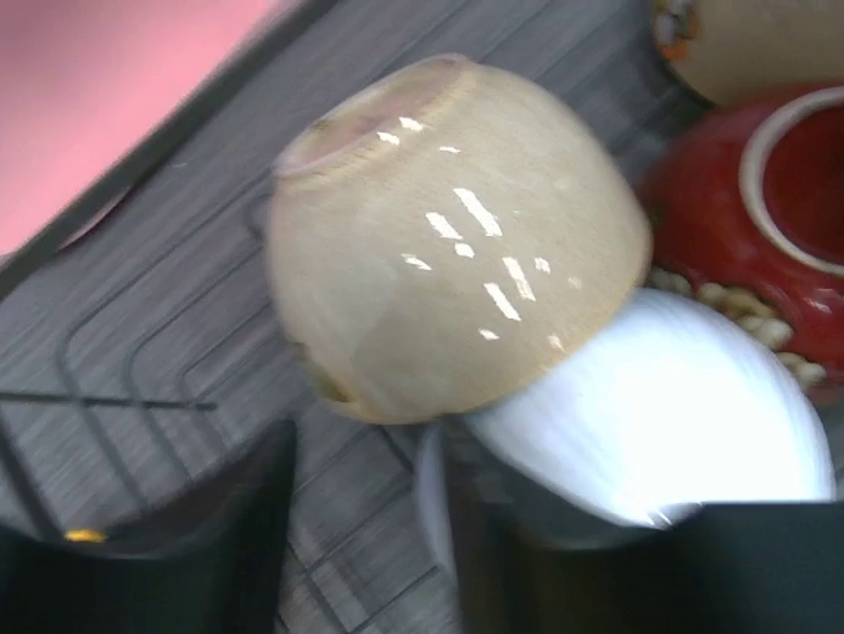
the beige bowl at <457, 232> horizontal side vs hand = right
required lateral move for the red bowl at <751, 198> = right
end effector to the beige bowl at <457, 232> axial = 25 mm
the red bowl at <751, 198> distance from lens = 167 mm
